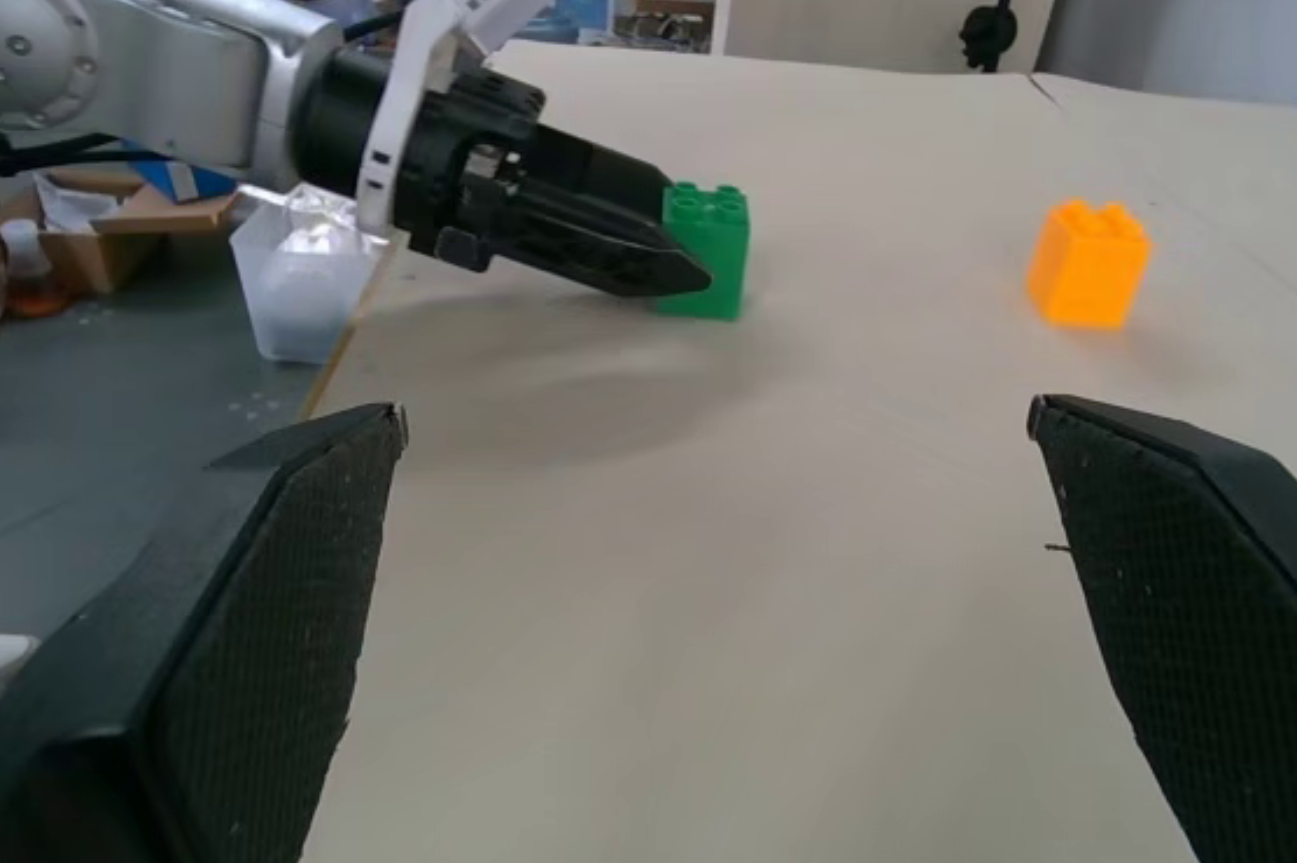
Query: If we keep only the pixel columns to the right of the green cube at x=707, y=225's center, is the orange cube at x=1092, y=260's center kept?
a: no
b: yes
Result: b: yes
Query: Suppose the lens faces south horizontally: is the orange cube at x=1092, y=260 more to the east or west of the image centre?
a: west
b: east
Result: a: west
